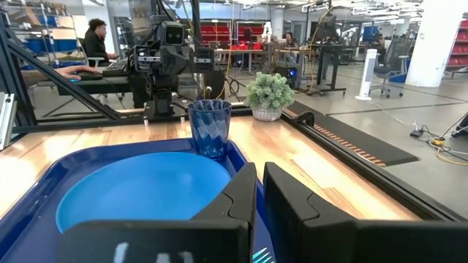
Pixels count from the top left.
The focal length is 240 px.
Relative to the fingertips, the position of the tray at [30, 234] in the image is lower.
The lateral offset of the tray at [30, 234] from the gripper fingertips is 27.3 cm to the left.
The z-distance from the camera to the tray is 30.3 cm.
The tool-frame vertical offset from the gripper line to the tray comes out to 17.0 cm down.
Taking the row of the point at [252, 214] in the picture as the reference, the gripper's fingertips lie above it.
